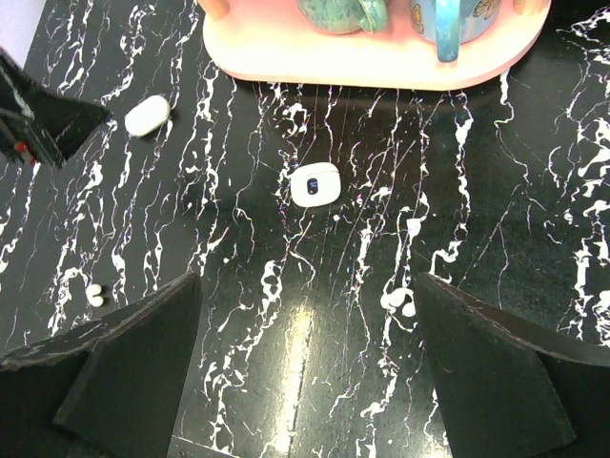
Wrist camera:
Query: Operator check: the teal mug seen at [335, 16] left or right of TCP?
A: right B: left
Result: A: right
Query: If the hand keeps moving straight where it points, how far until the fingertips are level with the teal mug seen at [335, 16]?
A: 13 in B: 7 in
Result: A: 13 in
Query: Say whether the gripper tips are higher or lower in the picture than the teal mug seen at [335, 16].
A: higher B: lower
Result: B: lower
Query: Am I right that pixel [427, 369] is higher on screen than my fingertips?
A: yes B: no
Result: B: no
